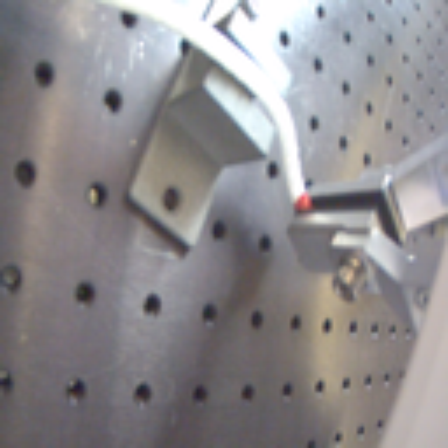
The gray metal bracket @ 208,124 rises twenty-nine millimetres from the table.
